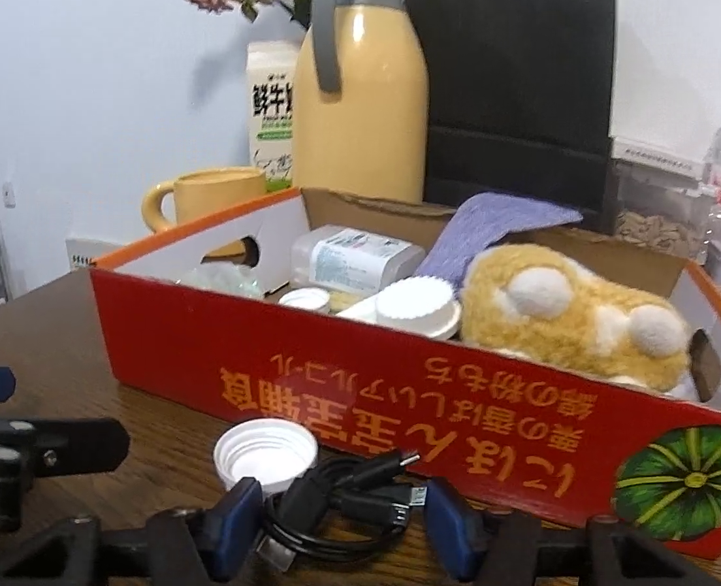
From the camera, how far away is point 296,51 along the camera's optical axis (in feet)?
1.86

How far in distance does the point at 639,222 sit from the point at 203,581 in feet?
1.71

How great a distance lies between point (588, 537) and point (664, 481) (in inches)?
3.67

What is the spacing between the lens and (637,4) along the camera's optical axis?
1.535ft

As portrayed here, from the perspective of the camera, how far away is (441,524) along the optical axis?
0.10 m

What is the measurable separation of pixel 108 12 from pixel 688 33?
1077 mm

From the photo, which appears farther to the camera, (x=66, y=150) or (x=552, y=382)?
(x=66, y=150)

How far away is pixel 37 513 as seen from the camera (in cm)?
15.7

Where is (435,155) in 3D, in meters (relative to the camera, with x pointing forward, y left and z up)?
(0.559, -0.089, 0.165)

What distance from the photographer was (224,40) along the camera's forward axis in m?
0.76

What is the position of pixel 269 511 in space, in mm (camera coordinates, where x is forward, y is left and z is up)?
(131, 27, -64)

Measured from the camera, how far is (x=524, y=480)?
0.542ft

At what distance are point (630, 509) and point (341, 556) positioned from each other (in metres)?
0.11

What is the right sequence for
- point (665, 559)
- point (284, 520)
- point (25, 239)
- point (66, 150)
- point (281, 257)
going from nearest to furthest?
point (665, 559) < point (284, 520) < point (281, 257) < point (66, 150) < point (25, 239)

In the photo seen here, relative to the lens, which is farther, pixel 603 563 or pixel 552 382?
pixel 552 382

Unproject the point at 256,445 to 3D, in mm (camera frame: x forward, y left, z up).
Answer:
(186, 42, -61)

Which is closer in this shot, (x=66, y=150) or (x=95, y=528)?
(x=95, y=528)

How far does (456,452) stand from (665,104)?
571 mm

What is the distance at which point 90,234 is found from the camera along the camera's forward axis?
1.11 meters

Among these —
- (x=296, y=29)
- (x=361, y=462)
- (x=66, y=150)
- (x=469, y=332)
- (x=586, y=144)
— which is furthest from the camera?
(x=66, y=150)

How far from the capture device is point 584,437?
0.15 metres

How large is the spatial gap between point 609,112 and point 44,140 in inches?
51.34

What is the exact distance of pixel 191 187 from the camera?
44.1cm
